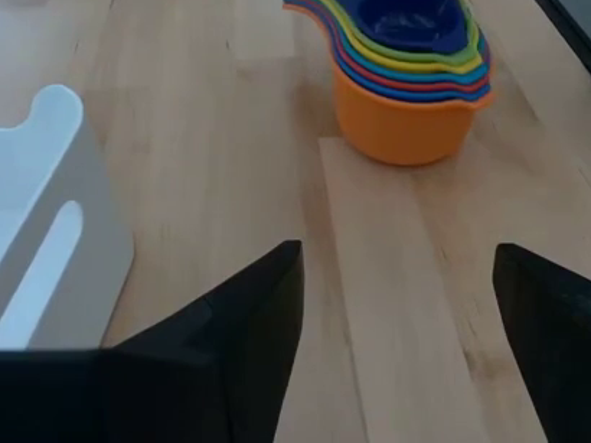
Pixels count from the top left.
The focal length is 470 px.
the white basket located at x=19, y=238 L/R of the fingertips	left
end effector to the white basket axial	20 millimeters
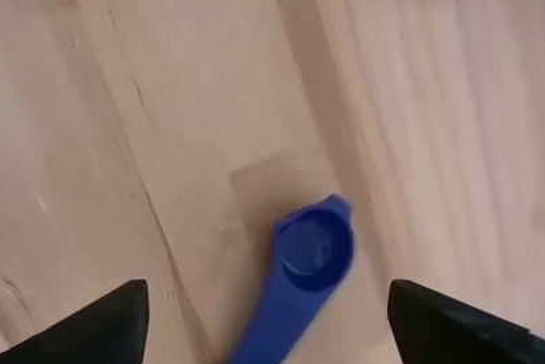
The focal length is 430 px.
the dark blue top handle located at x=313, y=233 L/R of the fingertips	right
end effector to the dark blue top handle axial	150 millimeters
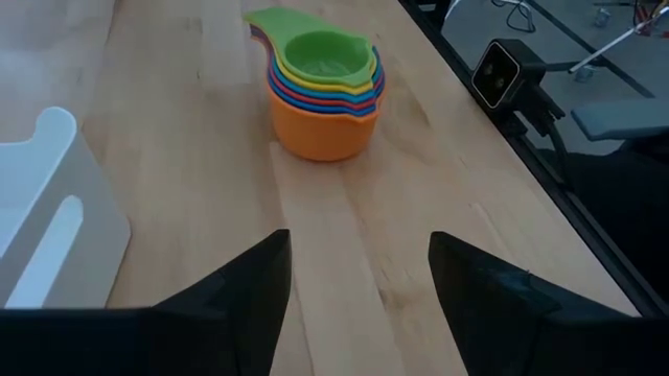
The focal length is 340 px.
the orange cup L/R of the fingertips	left
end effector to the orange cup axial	129 millimeters
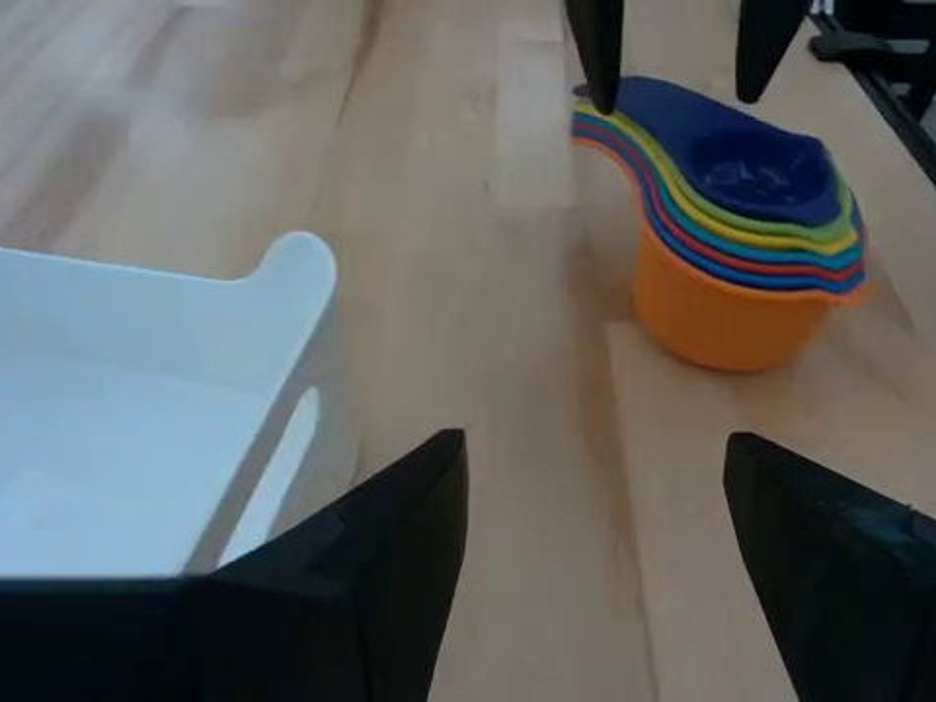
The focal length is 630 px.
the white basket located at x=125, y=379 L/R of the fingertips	left
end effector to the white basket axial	118 millimeters
